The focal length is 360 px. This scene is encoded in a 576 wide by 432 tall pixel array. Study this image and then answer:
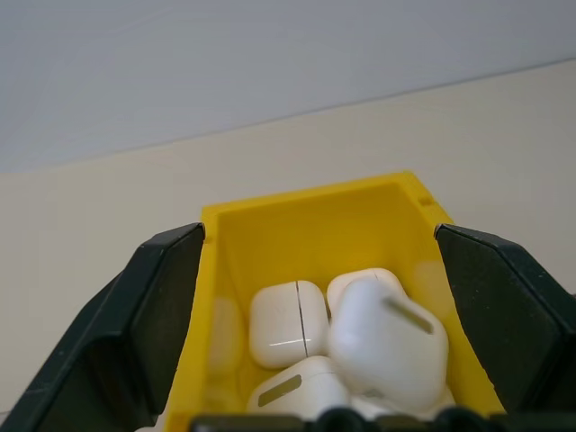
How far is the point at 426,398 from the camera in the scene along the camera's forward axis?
14.0cm

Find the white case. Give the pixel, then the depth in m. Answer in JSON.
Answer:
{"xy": [387, 340], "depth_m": 0.145}

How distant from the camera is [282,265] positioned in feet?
0.69

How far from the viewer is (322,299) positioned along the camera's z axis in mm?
196

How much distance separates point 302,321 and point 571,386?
0.13m

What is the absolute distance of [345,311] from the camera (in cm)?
15.5

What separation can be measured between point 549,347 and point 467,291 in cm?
2.7

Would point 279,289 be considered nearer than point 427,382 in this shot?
No

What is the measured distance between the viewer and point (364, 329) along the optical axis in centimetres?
14.7

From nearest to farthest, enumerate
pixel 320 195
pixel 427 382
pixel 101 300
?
pixel 101 300 → pixel 427 382 → pixel 320 195

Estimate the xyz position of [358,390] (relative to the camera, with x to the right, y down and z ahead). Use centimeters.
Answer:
(2.9, 7.2, 14.6)

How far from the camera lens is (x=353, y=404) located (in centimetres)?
14.3

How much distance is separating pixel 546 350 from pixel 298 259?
156mm

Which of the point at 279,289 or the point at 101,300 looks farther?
the point at 279,289

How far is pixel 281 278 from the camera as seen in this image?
8.45 inches

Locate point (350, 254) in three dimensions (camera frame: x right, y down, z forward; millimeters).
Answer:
(37, 22, 208)

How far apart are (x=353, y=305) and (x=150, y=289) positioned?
109mm

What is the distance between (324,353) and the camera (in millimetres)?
165
